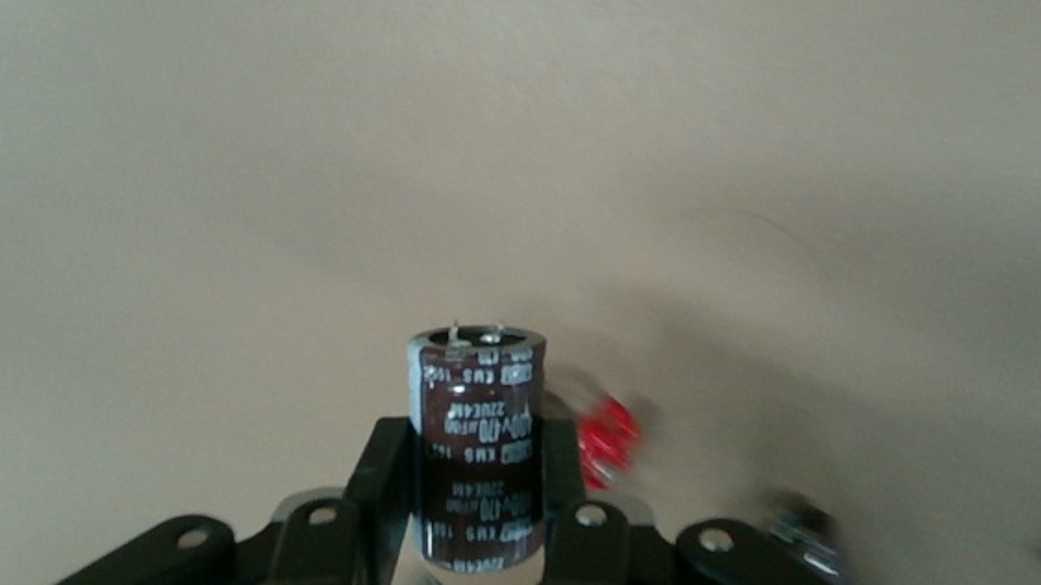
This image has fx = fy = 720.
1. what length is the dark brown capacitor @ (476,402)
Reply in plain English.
Based on the photo, the length of the dark brown capacitor @ (476,402) is estimated at 5.0 centimeters.
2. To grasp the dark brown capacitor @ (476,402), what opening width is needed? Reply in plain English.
The dark brown capacitor @ (476,402) is roughly 2.6 centimeters across.
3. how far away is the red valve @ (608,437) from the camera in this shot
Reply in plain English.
The depth at the red valve @ (608,437) is 26.3 centimeters.
